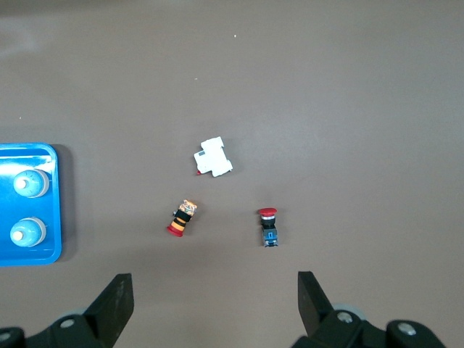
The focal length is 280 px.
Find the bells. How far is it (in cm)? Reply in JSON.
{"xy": [27, 233], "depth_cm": 59.0}
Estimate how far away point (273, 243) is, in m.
0.591
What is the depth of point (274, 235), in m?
0.589
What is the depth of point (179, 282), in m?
0.630
